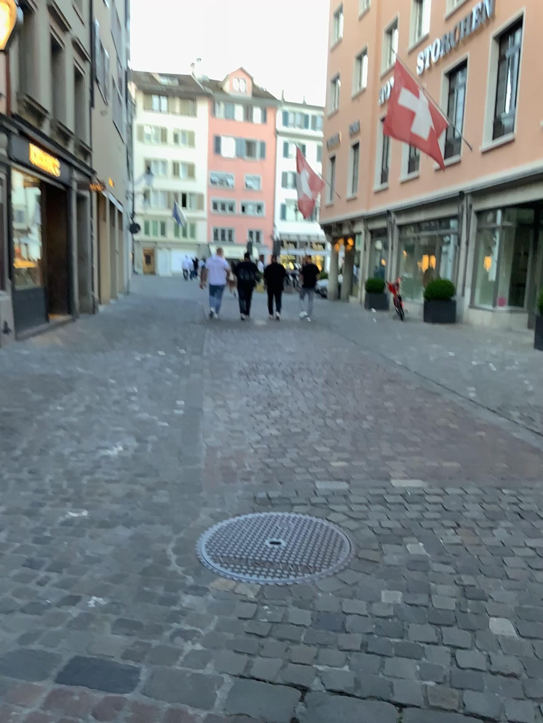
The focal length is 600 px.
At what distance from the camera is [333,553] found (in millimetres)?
2645

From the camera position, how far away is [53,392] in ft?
15.8

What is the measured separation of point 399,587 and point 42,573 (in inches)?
56.7

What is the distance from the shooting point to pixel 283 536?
2.81 m

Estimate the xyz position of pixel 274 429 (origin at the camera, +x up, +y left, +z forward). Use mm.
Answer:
(-556, -29, 4426)

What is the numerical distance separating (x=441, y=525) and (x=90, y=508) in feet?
5.87

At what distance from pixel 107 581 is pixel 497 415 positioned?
3.34 meters

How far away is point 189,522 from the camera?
9.91 ft

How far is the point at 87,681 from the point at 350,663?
808 millimetres

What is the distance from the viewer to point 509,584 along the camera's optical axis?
244cm

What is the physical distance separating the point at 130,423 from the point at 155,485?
1.01 meters

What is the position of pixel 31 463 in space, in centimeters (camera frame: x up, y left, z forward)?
(-66, 145, 365)

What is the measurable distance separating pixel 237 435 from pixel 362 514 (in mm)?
1418

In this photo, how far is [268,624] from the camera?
214 centimetres

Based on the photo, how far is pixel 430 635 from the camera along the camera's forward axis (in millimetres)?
2055

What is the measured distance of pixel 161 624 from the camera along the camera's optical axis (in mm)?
2119

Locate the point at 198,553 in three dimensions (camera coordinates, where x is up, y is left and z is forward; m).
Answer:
(-0.88, 0.32, 2.65)

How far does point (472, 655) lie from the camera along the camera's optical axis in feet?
6.43
